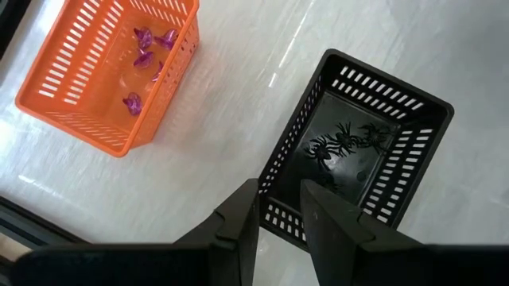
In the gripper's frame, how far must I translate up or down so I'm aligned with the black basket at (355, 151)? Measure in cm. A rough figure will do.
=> 4 down
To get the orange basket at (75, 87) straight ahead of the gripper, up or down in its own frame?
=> up
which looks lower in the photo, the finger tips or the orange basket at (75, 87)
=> The finger tips.
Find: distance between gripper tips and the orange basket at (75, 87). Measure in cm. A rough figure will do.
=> 26
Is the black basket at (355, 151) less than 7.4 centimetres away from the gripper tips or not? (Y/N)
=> N.
